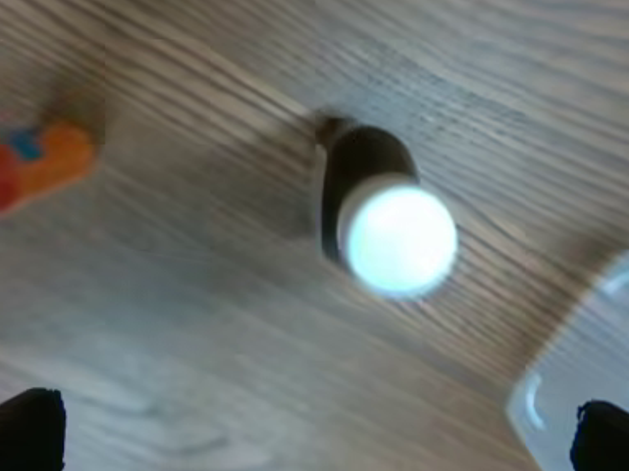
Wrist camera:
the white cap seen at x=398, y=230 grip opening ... 1.3 in
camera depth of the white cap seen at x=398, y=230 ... 5.2 in
